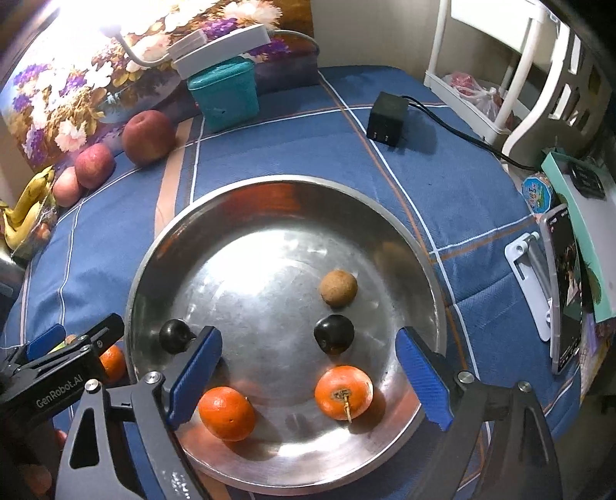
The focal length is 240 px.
Prompt: Which half of the frame is the better place to drop a tool that must not touch the part of the steel bowl at column 154, row 269, left or right?
Response: right

Prompt: Of two statements, 'the steel bowl at column 154, row 269 is left of the centre' and 'the steel bowl at column 154, row 269 is right of the centre', which is false, the second or the first?
Response: the second

